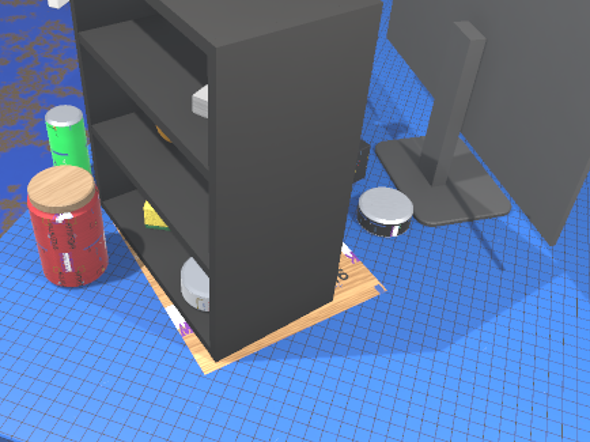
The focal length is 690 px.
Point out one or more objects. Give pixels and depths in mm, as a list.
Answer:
- jar [68,225]: 854 mm
- can [385,211]: 1045 mm
- monitor [507,48]: 916 mm

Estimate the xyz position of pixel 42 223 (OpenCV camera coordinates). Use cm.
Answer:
(-31.2, 0.3, 85.3)

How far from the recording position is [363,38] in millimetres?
668

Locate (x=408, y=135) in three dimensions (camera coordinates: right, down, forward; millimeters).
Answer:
(209, -158, 1257)

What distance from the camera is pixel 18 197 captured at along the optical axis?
6.942 ft

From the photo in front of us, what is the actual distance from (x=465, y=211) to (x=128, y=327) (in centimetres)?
54.9

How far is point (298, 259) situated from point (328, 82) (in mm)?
246

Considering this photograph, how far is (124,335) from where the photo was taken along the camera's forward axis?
886 mm

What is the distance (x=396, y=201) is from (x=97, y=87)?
47.1cm

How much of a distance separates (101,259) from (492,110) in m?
0.58

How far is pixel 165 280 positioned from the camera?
93.8cm

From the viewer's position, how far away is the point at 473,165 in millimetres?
1189

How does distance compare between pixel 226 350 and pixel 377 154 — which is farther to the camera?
pixel 377 154

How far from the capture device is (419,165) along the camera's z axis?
1.17m

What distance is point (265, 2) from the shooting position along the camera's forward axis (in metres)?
0.64

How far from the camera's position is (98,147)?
97.7cm
